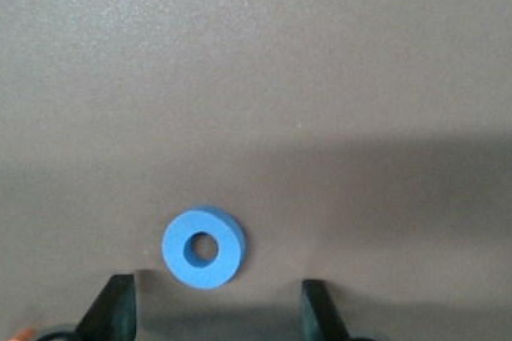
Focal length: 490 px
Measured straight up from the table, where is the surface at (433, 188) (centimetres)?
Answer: about 0.0 centimeters
